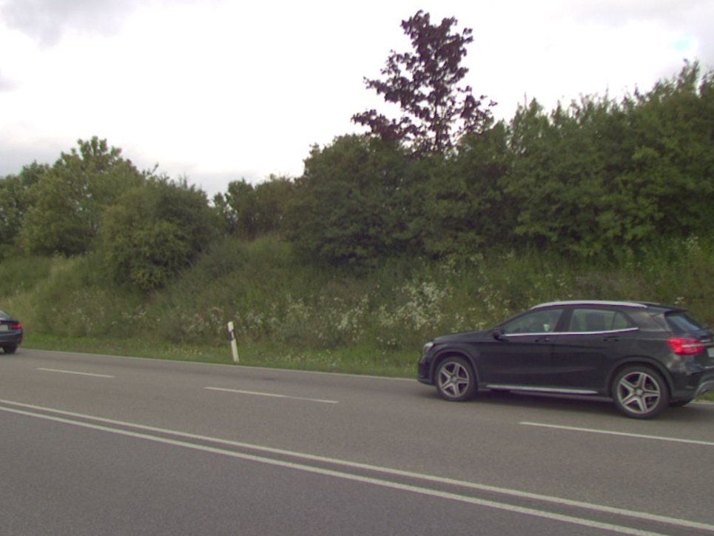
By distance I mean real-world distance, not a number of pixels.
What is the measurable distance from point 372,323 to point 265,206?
1519 cm

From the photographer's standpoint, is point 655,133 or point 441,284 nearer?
point 655,133

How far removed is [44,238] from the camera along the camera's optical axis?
4560 cm

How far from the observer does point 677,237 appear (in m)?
18.7

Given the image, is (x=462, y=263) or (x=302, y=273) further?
(x=302, y=273)

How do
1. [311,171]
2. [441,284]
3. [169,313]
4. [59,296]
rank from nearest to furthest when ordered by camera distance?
[441,284] < [311,171] < [169,313] < [59,296]

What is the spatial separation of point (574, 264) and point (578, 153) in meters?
2.75

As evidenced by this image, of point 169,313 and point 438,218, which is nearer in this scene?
point 438,218

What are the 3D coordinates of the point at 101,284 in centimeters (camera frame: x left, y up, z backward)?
(1149, -72, -3238)

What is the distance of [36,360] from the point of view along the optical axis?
2027cm

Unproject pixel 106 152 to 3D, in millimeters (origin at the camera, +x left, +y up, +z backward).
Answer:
(16193, 7250, -46598)

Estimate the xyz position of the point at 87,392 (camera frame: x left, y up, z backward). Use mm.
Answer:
(4641, -2088, -12354)

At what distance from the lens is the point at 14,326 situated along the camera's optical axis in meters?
20.7

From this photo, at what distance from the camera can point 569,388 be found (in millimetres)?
10380

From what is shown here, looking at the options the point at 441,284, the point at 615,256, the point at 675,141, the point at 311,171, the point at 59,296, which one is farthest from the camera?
the point at 59,296

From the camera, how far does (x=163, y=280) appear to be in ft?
92.6

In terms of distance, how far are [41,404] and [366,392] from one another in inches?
208

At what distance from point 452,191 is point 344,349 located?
559cm

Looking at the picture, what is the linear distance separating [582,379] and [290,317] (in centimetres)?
1290

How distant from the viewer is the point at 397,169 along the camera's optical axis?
2320 cm

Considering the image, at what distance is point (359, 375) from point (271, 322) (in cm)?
602

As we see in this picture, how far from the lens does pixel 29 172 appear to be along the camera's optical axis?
58300mm

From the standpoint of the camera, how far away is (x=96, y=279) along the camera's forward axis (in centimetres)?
3281
